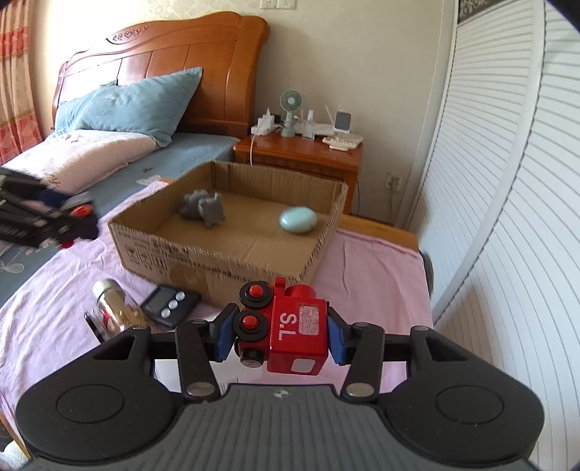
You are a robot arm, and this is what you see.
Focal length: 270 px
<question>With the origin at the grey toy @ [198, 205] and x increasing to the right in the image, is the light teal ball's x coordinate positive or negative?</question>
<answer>Positive.</answer>
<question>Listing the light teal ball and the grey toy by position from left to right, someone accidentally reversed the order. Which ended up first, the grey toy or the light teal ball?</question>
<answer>The light teal ball.</answer>
